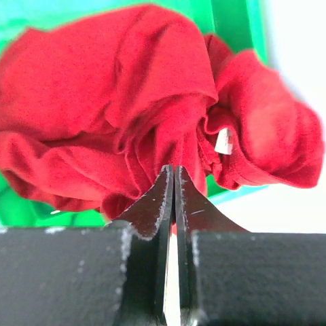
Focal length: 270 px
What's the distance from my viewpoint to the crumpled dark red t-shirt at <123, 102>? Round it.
23 centimeters
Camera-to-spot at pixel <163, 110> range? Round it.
20 centimeters
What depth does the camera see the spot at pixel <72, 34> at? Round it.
23 centimeters
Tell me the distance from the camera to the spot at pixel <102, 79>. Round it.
23 centimeters
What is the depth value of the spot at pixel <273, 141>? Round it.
20 centimeters
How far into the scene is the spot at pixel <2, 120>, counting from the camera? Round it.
23 centimeters
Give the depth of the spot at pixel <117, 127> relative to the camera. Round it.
24 centimeters
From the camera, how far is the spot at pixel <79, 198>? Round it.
25 centimeters
